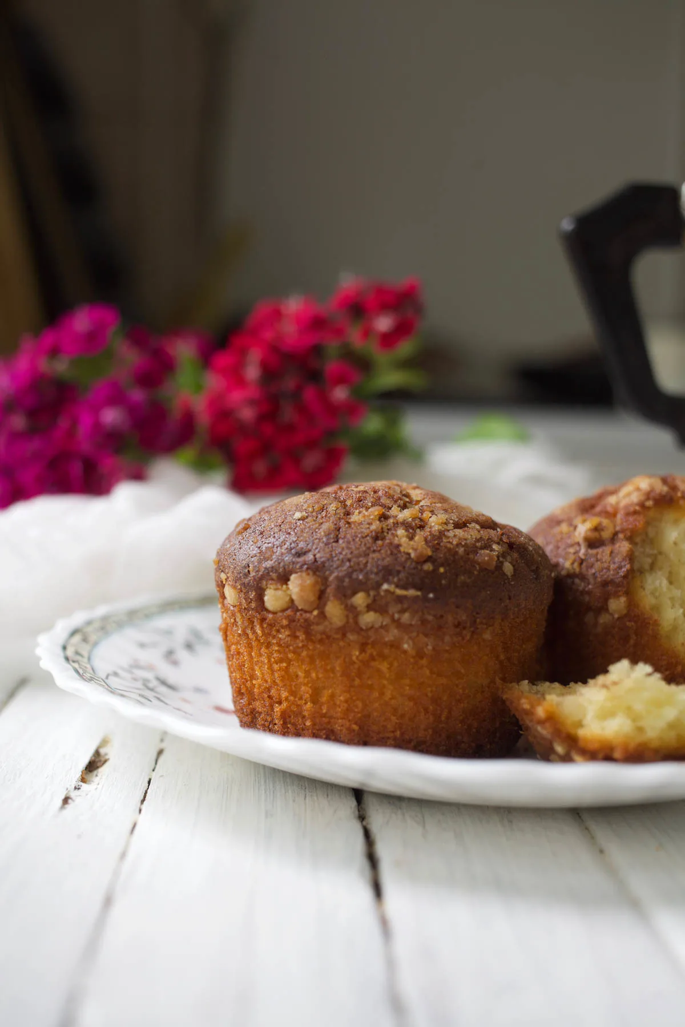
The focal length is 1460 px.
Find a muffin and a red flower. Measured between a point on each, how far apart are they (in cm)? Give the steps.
Muffin: pixel (382, 617), depth: about 32.4 cm
Red flower: pixel (281, 399), depth: about 47.8 cm
Gap in the image plane: about 6.7 cm
Depth gap = 47.8 - 32.4 = 15.4 cm
Distance = sqrt(gap in the image plane^2 + depth gap^2) = sqrt(6.7^2 + 15.4^2) = 16.8 cm
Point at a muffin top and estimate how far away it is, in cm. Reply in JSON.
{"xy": [380, 553], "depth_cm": 32.6}
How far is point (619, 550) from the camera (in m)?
0.343
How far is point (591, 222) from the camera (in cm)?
39.4
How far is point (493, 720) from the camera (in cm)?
33.3
